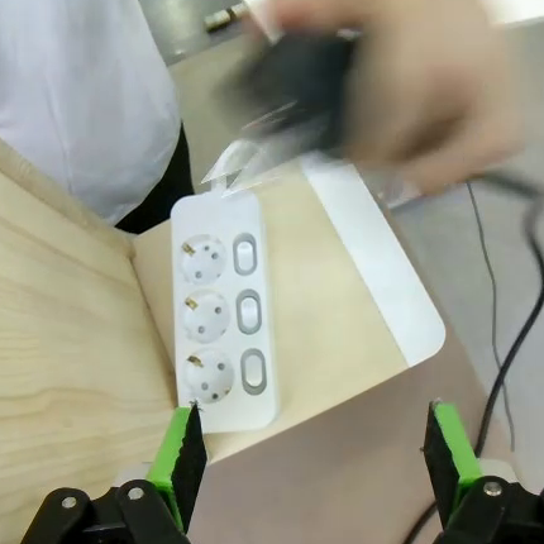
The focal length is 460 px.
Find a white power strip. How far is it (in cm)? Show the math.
Location: (222, 310)
Opposite edges: (211, 191), (230, 430)
Apparent size = sqrt((230 - 211)^2 + (430 - 191)^2) = 240 px
True size: about 17.3 cm
Distance = focal length * true size / apparent size = 460 * 17.3 / 240 = 33.2 cm
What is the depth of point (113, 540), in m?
0.09
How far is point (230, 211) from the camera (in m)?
0.33
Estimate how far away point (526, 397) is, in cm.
121.4
